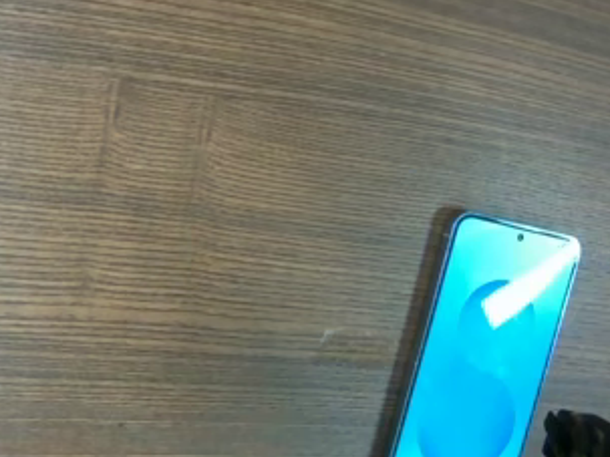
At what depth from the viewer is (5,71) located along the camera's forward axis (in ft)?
0.74

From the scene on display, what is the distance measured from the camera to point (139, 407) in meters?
0.26

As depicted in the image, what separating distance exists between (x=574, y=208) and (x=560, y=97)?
54 millimetres

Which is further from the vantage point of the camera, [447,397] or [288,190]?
[447,397]

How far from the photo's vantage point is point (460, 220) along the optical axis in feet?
0.96

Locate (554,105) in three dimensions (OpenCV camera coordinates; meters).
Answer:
(0.115, -0.057, 0.310)

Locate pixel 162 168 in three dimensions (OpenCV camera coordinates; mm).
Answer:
(-56, -24, 250)

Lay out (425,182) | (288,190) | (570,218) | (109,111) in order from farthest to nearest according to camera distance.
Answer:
(570,218), (425,182), (288,190), (109,111)

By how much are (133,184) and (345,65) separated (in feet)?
0.33

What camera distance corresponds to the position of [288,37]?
260 millimetres

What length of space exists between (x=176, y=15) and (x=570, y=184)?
0.20 m

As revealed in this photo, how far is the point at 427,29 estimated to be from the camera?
0.28 m

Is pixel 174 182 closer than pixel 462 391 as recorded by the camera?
Yes

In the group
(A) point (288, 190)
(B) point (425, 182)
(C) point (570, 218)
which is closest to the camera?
(A) point (288, 190)

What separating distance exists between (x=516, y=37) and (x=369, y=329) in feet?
0.48

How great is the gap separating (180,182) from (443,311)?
131mm

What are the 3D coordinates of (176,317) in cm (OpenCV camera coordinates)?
(-5.2, 3.6, 26.1)

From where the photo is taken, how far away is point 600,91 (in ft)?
1.04

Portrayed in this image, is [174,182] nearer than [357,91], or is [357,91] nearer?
[174,182]

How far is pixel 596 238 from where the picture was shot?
330 millimetres

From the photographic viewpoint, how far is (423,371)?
0.30m

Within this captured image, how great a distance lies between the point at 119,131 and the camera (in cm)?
24.3

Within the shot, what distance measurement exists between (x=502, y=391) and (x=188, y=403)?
14.7 cm
